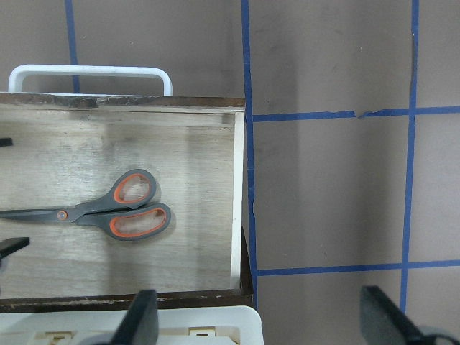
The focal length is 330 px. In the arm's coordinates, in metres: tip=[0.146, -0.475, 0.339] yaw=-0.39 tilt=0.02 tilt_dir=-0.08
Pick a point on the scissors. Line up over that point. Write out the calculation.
Scissors: at (122, 212)
Going straight down, the gripper lands at: (242, 214)
Error right in the image ≈ -0.132 m
Error up in the image ≈ -0.002 m
Image right, in the arm's axes = (cos(yaw), sin(yaw)) = (cos(-0.39), sin(-0.39)) = (0.925, -0.380)
Image up, in the arm's axes = (-sin(yaw), cos(yaw)) = (0.380, 0.925)
Move = error right · image right + error up · image up = -0.132 · (0.925, -0.380) + (-0.002) · (0.380, 0.925) = (-0.123, 0.048) m
New position = tip + move = (0.146, -0.475) + (-0.123, 0.048) = (0.023, -0.427) m
Length of the move = √((-0.123)² + 0.048²) = 0.132 m
Lined up already (within 0.02 m)? 0.132 ≥ 0.02, so no
